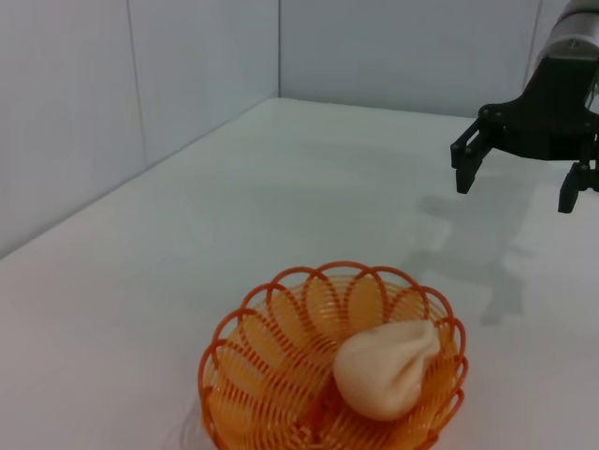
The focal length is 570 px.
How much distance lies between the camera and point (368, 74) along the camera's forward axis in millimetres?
926

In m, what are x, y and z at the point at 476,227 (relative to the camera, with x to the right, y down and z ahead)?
(0.179, 0.000, 0.558)

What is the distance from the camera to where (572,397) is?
361 millimetres

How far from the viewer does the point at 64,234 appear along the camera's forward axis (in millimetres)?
527

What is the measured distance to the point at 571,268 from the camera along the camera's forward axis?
1.626 ft

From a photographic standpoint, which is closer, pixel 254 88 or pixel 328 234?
pixel 328 234

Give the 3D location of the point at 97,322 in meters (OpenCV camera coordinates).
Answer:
(-0.141, 0.069, 0.415)

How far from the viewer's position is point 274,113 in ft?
2.862

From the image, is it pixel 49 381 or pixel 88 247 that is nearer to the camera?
pixel 49 381

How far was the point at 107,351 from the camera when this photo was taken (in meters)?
0.389

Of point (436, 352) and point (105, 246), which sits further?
point (105, 246)

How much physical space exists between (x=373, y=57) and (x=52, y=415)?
2.424 ft

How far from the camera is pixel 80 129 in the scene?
55.5cm

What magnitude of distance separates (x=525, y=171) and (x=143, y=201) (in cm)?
44.4

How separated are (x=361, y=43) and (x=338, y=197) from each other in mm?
399

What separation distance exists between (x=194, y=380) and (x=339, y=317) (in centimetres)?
10.3

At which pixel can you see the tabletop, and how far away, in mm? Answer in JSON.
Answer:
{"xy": [308, 178], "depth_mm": 655}

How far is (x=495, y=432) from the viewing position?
33.4 cm
